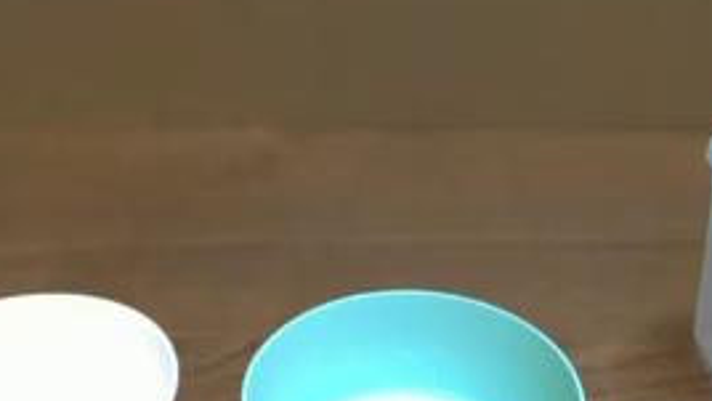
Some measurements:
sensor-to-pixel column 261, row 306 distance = 426 mm
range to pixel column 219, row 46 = 590 mm
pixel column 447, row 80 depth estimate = 602 mm
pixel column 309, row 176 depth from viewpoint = 551 mm
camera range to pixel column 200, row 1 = 575 mm
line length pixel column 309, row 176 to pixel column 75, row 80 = 184 mm
